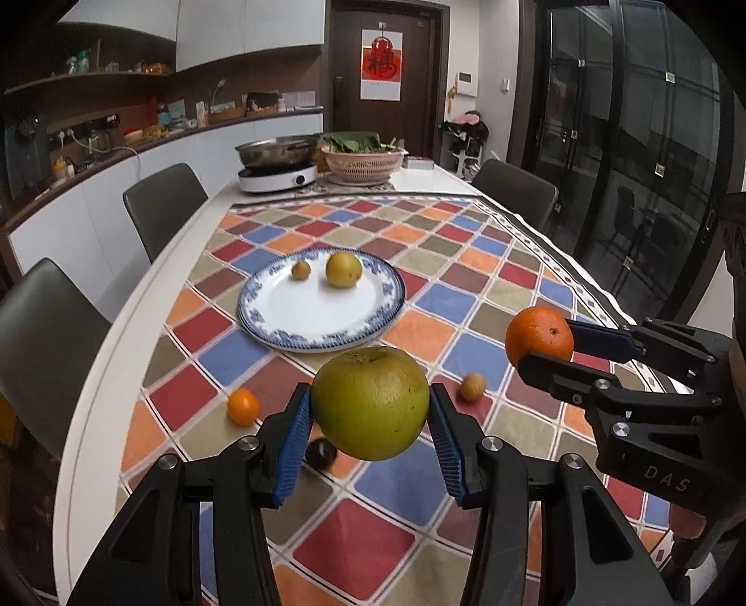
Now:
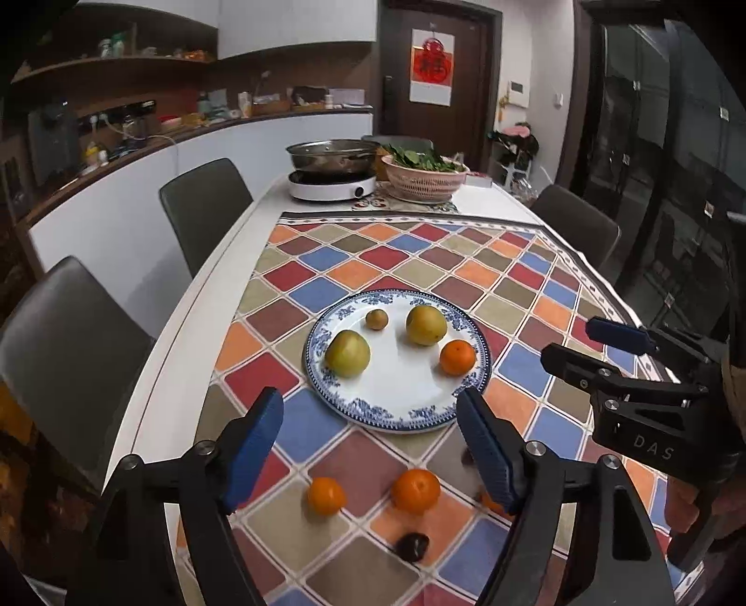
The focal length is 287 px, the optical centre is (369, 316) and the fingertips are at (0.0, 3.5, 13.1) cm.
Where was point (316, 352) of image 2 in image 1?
[247, 299]
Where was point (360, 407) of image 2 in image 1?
[279, 336]
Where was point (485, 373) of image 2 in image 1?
[398, 303]
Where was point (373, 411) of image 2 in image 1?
[290, 337]
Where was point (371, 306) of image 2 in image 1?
[297, 261]
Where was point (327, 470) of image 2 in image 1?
[247, 388]
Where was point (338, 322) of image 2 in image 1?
[269, 277]
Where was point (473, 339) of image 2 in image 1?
[390, 279]
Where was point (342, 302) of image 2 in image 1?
[274, 262]
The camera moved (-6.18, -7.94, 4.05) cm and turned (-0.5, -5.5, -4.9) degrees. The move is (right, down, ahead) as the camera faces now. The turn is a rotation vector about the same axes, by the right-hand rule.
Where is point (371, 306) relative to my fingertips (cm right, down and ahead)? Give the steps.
In image 1: (297, 261)
Lens distortion: small
With the camera's turn undone = (297, 261) rotated by (0.5, 5.5, 4.9) degrees = (330, 255)
Parallax in y = 255 − 306 = -51 px
Pixels from centre = 255 − 316 = -61 px
Depth = (focal length × move down − pixels from centre × move ahead) ÷ parallax = (287 × (-7.94) − (-61) × 4.05) ÷ (-51) = (-2278.78 − (-247.05)) ÷ (-51) = -2031.73 ÷ (-51) = 39.8 cm
Right of the camera = (x − centre x) × depth ÷ focal length = (371 − 369) × 39.8 ÷ 287 = 0.3 cm
Down from the camera = (y − centre y) × depth ÷ focal length = (306 − 316) × 39.8 ÷ 287 = -1.4 cm
Offset = (right, down, depth) − fingertips = (0.3, -1.4, 39.8) − (0.0, 3.5, 13.1) = (0.3, -4.9, 26.7) cm
Between the fingers? no
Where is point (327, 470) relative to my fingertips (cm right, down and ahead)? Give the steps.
In image 1: (247, 388)
Lens distortion: too large to triangulate
Depth by eye ≈ 23.4 cm
Right of the camera ≈ -3.9 cm
Down from the camera ≈ 14.1 cm
Offset = (right, down, depth) − fingertips = (-3.9, 14.1, 23.4) − (0.0, 3.5, 13.1) = (-3.9, 10.6, 10.3) cm
Between the fingers? no
